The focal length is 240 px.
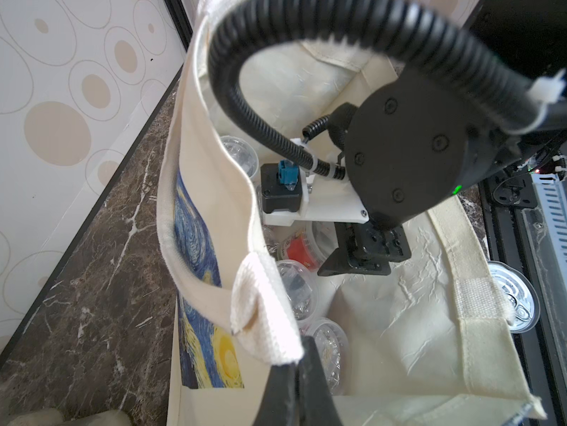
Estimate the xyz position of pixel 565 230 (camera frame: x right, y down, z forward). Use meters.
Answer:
(0.451, 0.026, 0.355)

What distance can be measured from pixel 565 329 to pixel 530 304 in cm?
12.1

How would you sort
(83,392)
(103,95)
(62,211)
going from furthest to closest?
(103,95) > (62,211) > (83,392)

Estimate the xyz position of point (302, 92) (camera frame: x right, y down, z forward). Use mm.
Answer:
(23, -128, 269)

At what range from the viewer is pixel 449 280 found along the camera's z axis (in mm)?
205

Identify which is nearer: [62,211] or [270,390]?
[270,390]

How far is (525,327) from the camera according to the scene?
24.5 cm

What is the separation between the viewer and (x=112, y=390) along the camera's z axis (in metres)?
0.344

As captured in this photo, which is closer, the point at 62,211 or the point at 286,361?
the point at 286,361

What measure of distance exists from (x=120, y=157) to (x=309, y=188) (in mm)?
557

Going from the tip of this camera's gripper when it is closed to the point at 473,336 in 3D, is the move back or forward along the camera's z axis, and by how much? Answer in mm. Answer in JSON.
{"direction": "forward", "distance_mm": 81}

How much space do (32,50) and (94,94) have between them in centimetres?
10.1

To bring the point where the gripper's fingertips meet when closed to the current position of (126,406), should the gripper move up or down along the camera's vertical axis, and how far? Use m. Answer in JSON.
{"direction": "down", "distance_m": 0.194}

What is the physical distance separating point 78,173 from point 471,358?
652mm

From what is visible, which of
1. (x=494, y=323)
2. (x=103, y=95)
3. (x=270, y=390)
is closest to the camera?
(x=270, y=390)

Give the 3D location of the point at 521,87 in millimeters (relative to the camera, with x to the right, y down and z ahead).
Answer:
(63, -31, 59)

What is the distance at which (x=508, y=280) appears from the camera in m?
0.268

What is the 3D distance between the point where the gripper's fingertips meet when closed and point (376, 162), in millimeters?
86

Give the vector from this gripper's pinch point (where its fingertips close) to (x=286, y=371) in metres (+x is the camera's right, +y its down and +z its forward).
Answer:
(-0.004, -0.005, -0.023)

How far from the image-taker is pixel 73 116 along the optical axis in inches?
18.42

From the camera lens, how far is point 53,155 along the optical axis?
0.447m

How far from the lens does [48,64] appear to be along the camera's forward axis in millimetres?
421

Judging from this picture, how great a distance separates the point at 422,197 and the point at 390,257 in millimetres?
113

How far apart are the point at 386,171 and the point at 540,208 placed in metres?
0.464

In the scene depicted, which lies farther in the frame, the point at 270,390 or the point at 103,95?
the point at 103,95

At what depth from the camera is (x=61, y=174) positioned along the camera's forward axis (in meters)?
0.462

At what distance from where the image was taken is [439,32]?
0.046 metres
